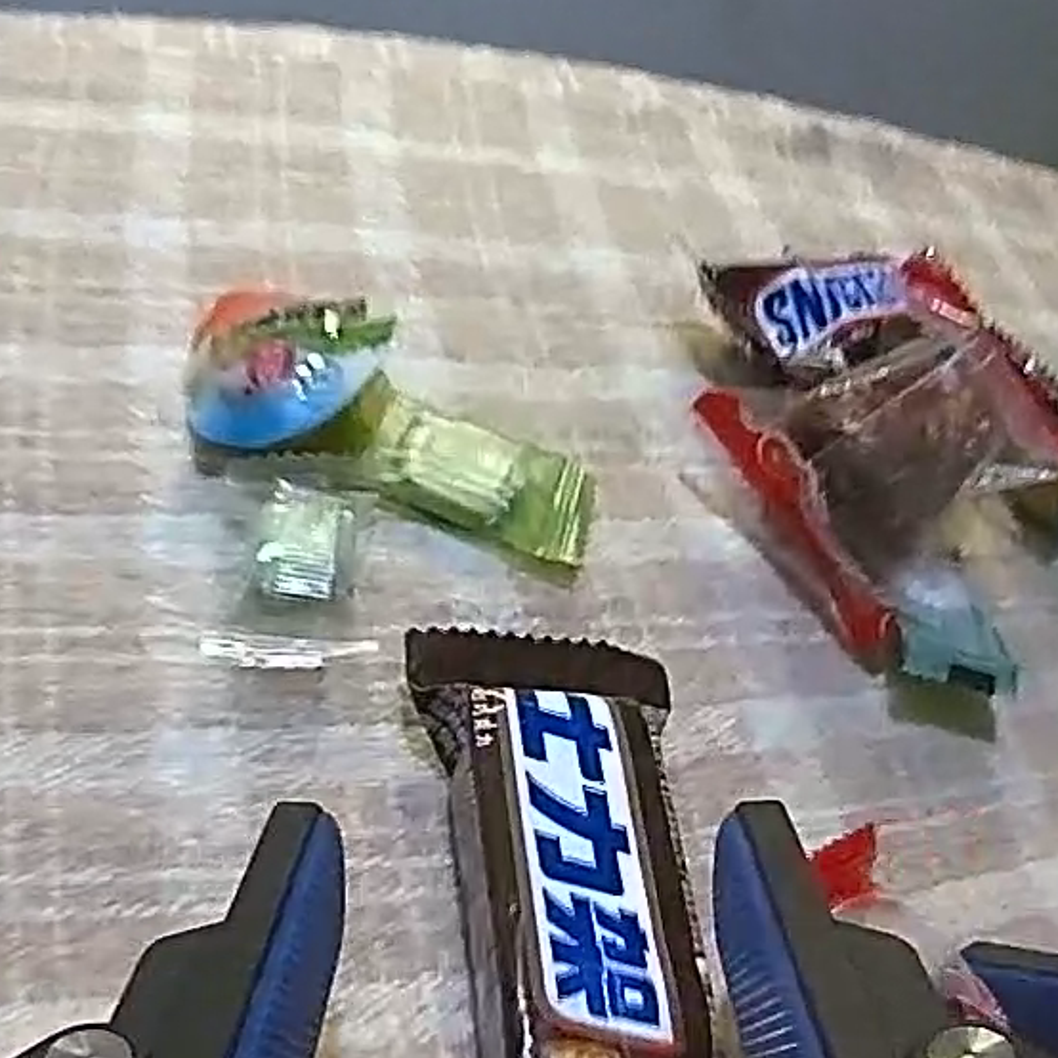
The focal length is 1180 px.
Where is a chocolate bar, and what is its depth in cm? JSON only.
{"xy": [589, 982], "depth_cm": 13.5}
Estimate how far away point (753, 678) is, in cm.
20.2
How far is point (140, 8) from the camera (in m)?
0.64
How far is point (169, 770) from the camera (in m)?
0.16
